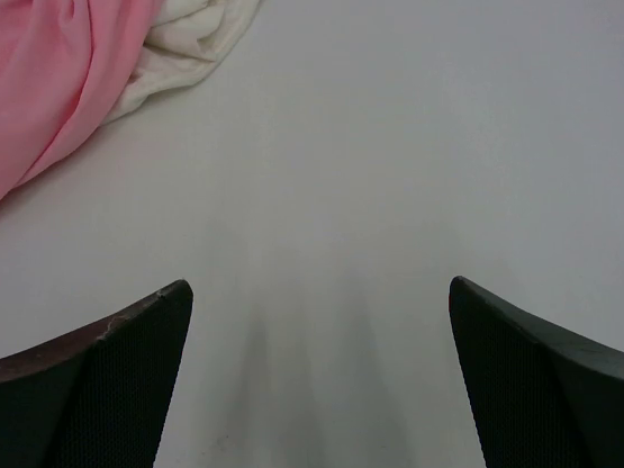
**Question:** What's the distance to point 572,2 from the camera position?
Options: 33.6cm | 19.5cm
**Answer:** 33.6cm

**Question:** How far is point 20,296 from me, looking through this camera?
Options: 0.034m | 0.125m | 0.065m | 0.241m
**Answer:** 0.241m

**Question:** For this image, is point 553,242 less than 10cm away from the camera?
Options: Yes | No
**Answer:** No

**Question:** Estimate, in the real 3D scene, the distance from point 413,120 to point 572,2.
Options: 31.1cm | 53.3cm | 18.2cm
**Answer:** 18.2cm

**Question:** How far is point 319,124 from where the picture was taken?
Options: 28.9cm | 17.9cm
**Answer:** 28.9cm

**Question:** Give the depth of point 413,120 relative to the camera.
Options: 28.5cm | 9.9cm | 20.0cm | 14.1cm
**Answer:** 28.5cm

